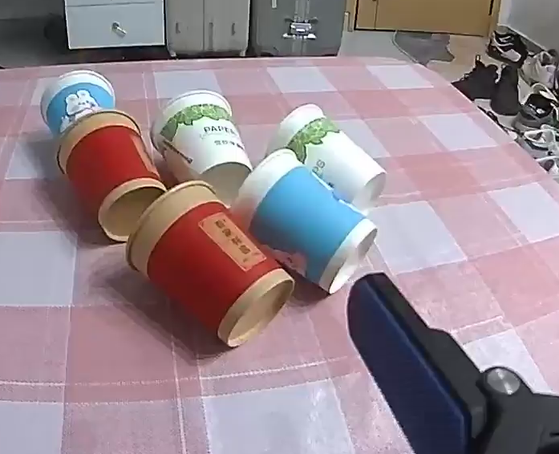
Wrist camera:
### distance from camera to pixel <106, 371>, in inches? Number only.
10.6

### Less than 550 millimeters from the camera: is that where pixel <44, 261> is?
yes

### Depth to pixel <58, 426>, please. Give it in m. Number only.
0.234

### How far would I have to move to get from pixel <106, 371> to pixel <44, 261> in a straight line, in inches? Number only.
4.2

